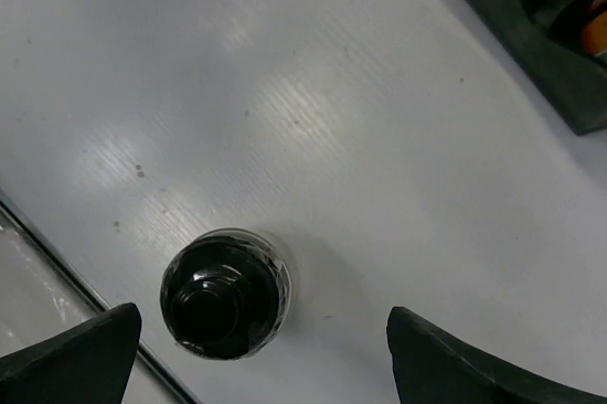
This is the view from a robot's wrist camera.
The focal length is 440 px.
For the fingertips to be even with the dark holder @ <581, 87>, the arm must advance 6.0 in.
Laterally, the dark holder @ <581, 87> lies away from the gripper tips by 7.0 in to the right.
